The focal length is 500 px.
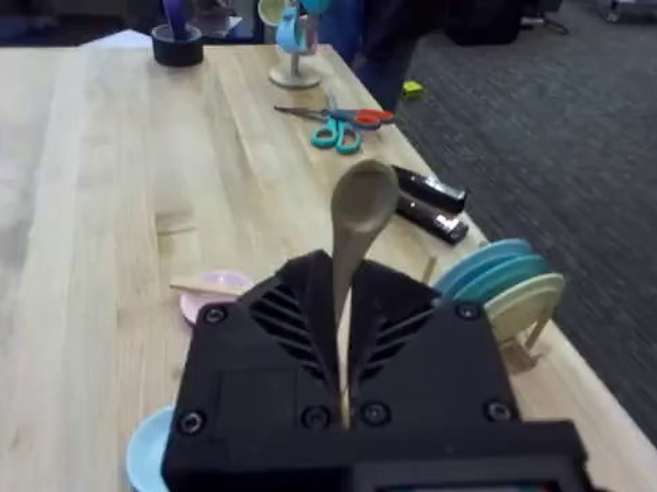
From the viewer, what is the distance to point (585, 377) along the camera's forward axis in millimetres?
503

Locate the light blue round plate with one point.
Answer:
(155, 444)

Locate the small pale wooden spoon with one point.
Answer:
(360,217)

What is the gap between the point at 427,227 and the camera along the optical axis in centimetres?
65.0

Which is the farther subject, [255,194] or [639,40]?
[639,40]

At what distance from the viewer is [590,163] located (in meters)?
2.540

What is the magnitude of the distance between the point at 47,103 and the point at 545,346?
80.0 cm

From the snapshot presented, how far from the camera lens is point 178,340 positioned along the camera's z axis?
491 mm

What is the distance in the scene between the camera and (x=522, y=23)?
3.910m

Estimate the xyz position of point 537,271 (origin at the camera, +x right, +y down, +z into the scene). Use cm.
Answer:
(19.0, 2.3, 45.3)

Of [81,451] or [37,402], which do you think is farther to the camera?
[37,402]

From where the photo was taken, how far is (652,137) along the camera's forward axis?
284.1cm

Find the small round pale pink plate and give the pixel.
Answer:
(196, 301)

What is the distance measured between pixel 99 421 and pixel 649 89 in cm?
398.0

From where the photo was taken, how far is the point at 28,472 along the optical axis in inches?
15.31

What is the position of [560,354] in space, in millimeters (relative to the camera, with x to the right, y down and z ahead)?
(243, 114, 521)

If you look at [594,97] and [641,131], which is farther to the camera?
[594,97]

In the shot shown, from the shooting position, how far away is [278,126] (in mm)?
819

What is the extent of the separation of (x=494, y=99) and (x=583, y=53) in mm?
1342

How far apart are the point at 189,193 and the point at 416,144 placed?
78.63 inches
